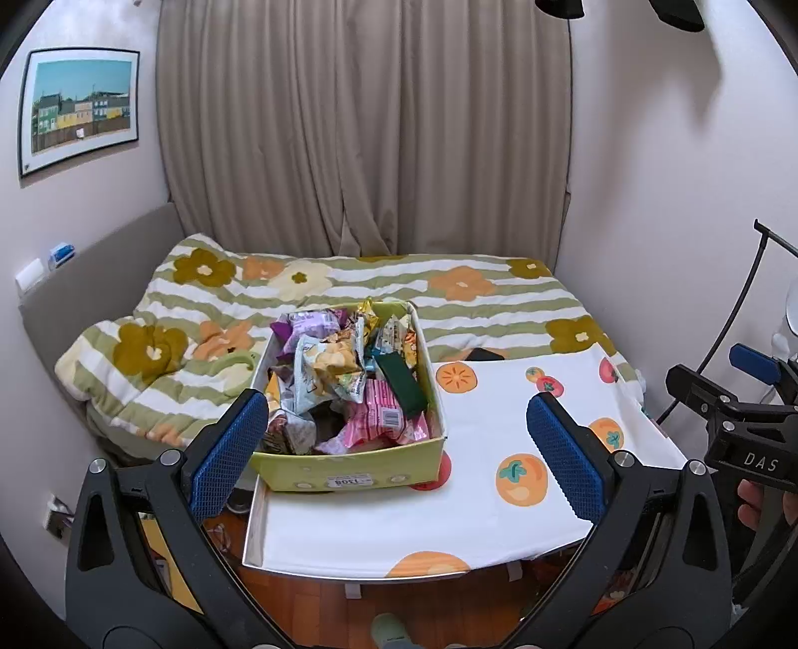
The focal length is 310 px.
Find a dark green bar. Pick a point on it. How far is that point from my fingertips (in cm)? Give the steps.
Where the fingertips would meet: at (398, 387), depth ≈ 13.1 cm
Dark green bar: at (402, 387), depth ≈ 39.1 cm
Ahead = object depth − fingertip depth = 39.1 − 13.1 = 26.0 cm
Right of the fingertips ≈ 0.4 cm
Down from the fingertips ≈ 7.0 cm
Straight-line distance = √(ahead² + right² + down²) = √(26.0² + 0.4² + 7.0²) = 26.9 cm
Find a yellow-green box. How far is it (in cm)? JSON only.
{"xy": [349, 477], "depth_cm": 33.5}
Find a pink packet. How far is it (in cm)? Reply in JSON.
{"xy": [382, 417], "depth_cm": 36.4}
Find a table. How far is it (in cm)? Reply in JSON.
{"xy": [479, 519], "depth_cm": 32.8}
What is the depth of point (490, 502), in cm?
35.1
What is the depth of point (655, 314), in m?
0.871
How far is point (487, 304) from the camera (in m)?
1.201
